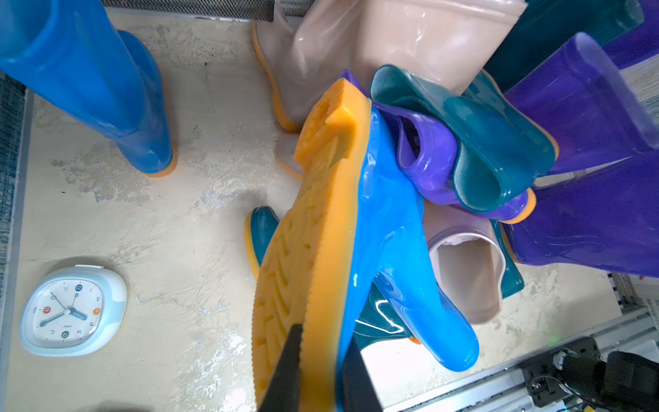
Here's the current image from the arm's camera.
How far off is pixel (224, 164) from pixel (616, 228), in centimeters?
61.3 centimetres
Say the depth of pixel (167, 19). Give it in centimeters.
45.2 centimetres
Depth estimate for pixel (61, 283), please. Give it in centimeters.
30.7 centimetres
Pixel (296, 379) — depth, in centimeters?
6.8 centimetres
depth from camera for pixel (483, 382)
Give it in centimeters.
47.5 centimetres
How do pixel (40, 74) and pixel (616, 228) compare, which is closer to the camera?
pixel (40, 74)
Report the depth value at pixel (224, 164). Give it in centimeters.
42.3 centimetres
